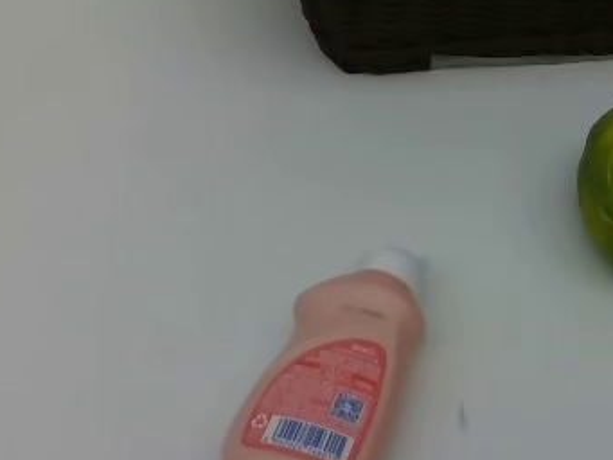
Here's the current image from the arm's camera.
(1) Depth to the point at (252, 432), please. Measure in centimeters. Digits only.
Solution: 38.5
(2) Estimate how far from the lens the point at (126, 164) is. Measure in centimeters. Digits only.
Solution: 51.2
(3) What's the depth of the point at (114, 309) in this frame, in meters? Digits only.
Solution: 0.458
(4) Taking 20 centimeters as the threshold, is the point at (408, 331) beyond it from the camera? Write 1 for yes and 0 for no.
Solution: 1
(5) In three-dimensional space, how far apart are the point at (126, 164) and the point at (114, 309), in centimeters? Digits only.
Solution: 8.2
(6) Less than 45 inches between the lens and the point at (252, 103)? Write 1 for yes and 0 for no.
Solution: 1
